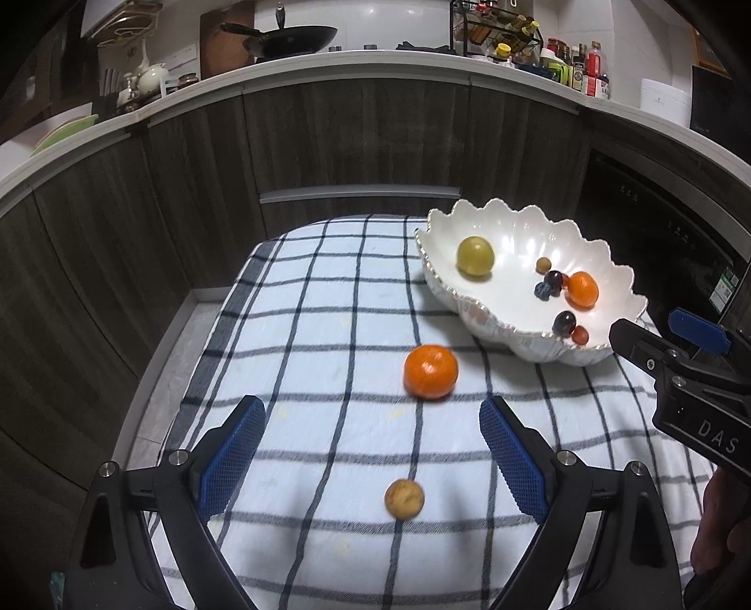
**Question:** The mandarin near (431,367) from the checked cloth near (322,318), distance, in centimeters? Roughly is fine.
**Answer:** 13 cm

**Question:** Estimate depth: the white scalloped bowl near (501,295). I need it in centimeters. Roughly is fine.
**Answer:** 31 cm

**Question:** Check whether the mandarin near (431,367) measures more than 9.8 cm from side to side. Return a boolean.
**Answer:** false

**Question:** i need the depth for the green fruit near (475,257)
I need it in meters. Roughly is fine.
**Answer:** 0.31 m

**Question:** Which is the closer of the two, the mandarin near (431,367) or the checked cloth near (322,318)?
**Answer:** the mandarin

